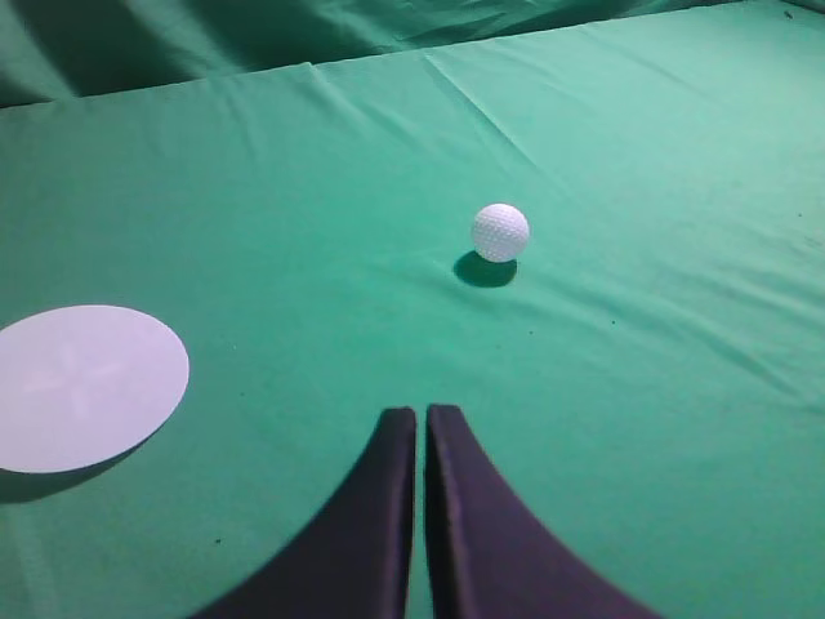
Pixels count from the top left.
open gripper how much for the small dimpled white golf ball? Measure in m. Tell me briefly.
The physical width of the small dimpled white golf ball comes out to 0.038m.

